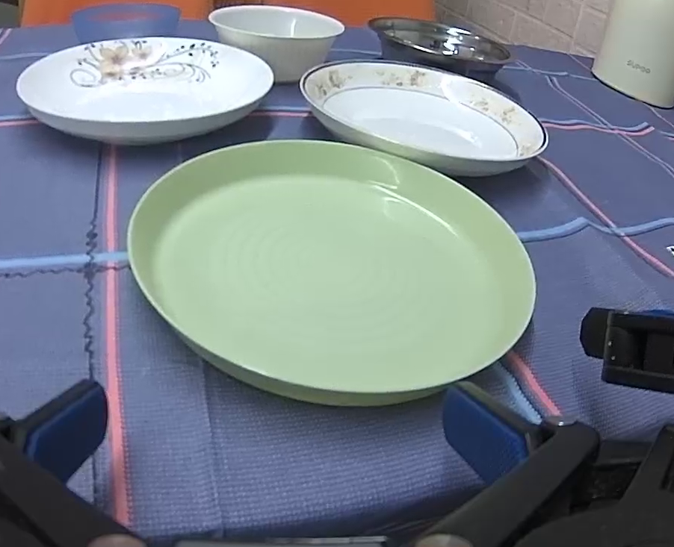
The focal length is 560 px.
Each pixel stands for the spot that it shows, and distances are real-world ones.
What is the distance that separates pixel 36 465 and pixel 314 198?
0.23 m

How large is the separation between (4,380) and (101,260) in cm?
7.7

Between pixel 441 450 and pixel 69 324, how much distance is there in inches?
5.80

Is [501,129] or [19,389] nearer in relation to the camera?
[19,389]

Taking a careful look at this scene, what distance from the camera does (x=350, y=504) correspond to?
164mm

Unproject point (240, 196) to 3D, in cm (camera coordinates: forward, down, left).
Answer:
(28.5, -4.0, 5.0)

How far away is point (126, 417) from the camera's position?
173 mm

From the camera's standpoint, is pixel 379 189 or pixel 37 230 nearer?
pixel 37 230

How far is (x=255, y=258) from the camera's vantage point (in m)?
0.25

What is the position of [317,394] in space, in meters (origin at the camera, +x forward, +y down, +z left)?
(0.180, 0.040, 0.006)

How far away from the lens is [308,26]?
47.4 cm

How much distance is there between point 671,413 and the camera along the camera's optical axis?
21.1cm

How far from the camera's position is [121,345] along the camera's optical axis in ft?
0.65

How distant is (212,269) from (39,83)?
22.4cm

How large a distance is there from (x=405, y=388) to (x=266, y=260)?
0.319 ft

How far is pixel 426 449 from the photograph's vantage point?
18.4 centimetres

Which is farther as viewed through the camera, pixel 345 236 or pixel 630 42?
pixel 630 42

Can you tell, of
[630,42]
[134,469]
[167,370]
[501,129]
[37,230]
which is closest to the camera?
[134,469]

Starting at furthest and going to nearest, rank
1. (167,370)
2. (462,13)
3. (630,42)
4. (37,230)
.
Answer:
1. (462,13)
2. (630,42)
3. (37,230)
4. (167,370)

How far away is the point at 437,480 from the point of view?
0.17m

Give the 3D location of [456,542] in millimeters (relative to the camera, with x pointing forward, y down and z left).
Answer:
(65, 35, -16)

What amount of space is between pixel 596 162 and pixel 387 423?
0.33m

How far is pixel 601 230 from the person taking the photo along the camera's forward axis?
318 mm
